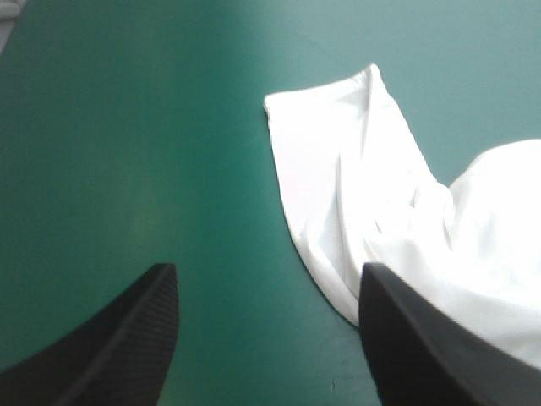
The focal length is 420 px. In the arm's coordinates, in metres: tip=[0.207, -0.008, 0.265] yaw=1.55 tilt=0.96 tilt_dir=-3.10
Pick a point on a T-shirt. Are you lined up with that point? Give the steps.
T-shirt: pixel (389, 229)
Going straight down, the gripper lands at: (299, 391)
Error right in the picture ~ 0.080 m
Error up in the picture ~ 0.116 m
Picture right, in the arm's axes = (cos(yaw), sin(yaw)) = (cos(1.55), sin(1.55)) = (0.021, 1.000)
Picture up, in the arm's axes = (-sin(yaw), cos(yaw)) = (-1.000, 0.021)
Move = error right * picture right + error up * picture up = 0.080 * (0.021, 1.000) + 0.116 * (-1.000, 0.021) = (-0.114, 0.082) m
Goal = tip + move = (0.207, -0.008) + (-0.114, 0.082) = (0.093, 0.074) m
Distance to move = sqrt((-0.114)**2 + 0.082**2) = 0.140 m
Lined up (within 0.02 m)? 0.140 >= 0.02, so no
